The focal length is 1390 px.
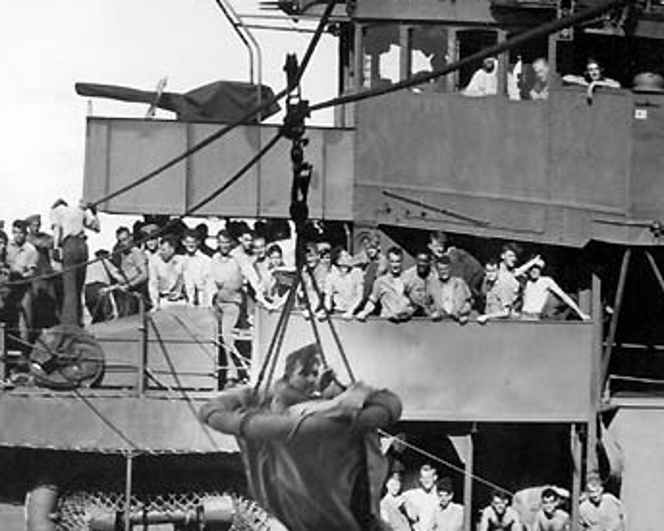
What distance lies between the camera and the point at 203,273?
1367cm

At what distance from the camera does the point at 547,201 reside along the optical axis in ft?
45.8

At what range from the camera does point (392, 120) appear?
14.9 meters

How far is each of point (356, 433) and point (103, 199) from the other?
7998mm

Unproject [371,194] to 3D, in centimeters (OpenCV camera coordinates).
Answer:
(42, -77, 1496)

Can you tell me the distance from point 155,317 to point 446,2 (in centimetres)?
471

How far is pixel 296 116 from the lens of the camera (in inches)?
342

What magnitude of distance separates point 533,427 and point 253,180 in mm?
4140

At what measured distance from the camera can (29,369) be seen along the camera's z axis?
1315 centimetres

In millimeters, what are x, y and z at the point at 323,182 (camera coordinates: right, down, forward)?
(-96, -908, 15264)

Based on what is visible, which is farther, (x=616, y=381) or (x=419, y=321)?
(x=616, y=381)

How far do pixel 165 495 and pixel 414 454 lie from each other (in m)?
2.41

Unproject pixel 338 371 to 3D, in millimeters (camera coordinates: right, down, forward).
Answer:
(59, 933, 12190)

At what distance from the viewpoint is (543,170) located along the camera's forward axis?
14.0 meters

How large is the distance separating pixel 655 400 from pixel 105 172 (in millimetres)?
6331

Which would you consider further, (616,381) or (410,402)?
(616,381)

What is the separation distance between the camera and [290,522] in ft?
27.0

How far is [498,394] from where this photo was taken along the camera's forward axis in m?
12.5

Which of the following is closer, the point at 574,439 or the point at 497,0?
the point at 574,439

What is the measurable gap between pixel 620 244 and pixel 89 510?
18.6 ft

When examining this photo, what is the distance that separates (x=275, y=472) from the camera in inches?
320
